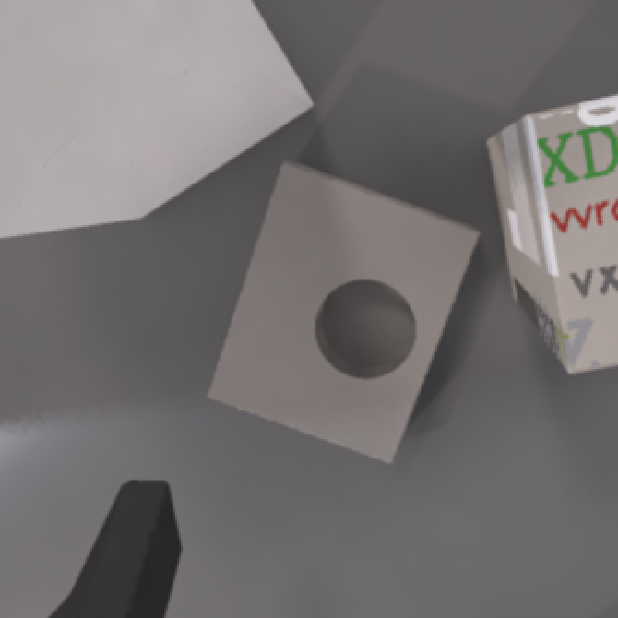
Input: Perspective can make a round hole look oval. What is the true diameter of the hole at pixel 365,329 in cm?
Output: 2.6
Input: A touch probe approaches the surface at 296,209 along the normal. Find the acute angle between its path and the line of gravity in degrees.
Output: 0
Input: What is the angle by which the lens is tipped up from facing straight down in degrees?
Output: 14
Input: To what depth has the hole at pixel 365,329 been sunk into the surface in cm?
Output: 1.3
